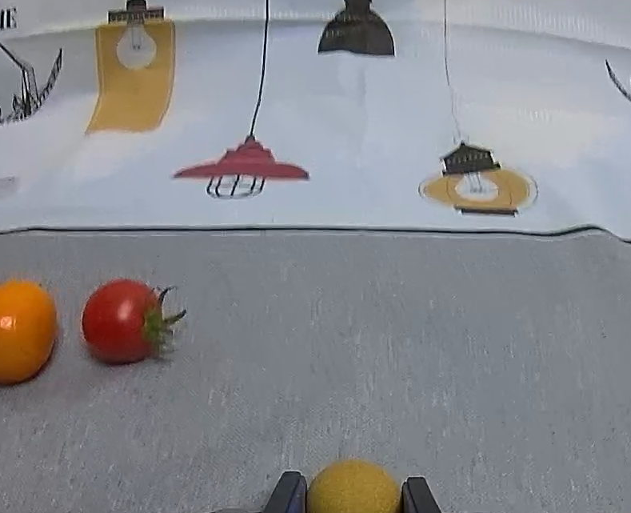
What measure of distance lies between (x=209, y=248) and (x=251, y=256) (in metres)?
0.022

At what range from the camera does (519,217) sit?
30.0 centimetres

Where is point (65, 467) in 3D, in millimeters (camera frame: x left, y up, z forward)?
(80, -64, 168)

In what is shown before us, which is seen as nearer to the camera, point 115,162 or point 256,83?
point 115,162

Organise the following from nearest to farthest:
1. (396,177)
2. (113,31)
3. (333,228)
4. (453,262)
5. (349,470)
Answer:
(349,470)
(453,262)
(333,228)
(396,177)
(113,31)

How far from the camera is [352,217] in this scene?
0.306 meters

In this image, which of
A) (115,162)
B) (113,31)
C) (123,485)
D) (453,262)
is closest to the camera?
(123,485)

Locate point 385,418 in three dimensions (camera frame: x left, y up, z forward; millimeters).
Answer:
(-22, -51, 185)

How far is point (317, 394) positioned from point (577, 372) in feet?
0.310

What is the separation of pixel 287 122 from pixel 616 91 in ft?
0.842

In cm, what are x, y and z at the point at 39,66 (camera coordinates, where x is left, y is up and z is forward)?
(21.1, 15.2, 41.1)

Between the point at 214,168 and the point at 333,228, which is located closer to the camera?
the point at 333,228

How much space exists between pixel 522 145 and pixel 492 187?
2.45 inches

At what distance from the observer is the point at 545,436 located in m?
0.174

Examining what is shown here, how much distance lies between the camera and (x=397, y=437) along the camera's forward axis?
0.177 meters

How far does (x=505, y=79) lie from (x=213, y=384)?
33.3 cm

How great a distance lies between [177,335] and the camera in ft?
0.741

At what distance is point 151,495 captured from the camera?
0.160 metres

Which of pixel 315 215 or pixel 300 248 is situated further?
pixel 315 215

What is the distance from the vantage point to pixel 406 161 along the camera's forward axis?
358mm

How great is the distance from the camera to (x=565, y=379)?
0.196 metres

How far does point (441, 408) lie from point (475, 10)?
355 millimetres

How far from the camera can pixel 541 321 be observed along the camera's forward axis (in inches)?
8.90
